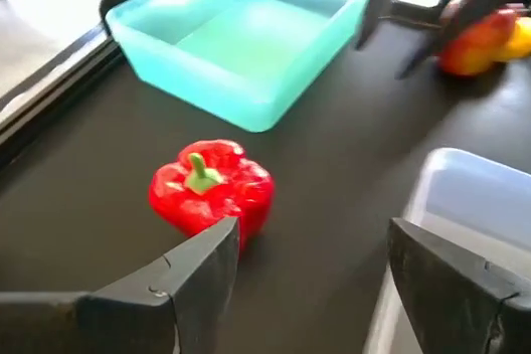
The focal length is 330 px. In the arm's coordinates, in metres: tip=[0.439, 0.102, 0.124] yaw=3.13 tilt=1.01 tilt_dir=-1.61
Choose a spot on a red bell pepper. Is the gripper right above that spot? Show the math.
Red bell pepper: pixel (211, 187)
Going straight down, the gripper lands at: (291, 329)
Offset right in the picture ≈ -0.052 m
Offset up in the picture ≈ 0.062 m
Picture right, in the arm's axes = (cos(yaw), sin(yaw)) = (cos(3.13), sin(3.13)) = (-1.000, 0.012)
Picture up, in the arm's axes = (-sin(yaw), cos(yaw)) = (-0.012, -1.000)
Move = offset right * picture right + offset up * picture up = -0.052 * (-1.000, 0.012) + 0.062 * (-0.012, -1.000) = (0.051, -0.063) m
New position = tip + move = (0.439, 0.102) + (0.051, -0.063) = (0.490, 0.039) m
Length of the move = sqrt(0.051^2 + (-0.063)^2) = 0.081 m
Lined up (within 0.02 m)? 0.081 >= 0.02, so no
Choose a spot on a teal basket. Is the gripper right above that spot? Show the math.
Teal basket: pixel (233, 48)
Going straight down, the gripper lands at: (291, 329)
Offset right in the picture ≈ -0.068 m
Offset up in the picture ≈ 0.308 m
Picture right, in the arm's axes = (cos(yaw), sin(yaw)) = (cos(3.13), sin(3.13)) = (-1.000, 0.012)
Picture up, in the arm's axes = (-sin(yaw), cos(yaw)) = (-0.012, -1.000)
Move = offset right * picture right + offset up * picture up = -0.068 * (-1.000, 0.012) + 0.308 * (-0.012, -1.000) = (0.064, -0.309) m
New position = tip + move = (0.439, 0.102) + (0.064, -0.309) = (0.503, -0.207) m
Length of the move = sqrt(0.064^2 + (-0.309)^2) = 0.316 m
Lined up (within 0.02 m)? 0.316 >= 0.02, so no
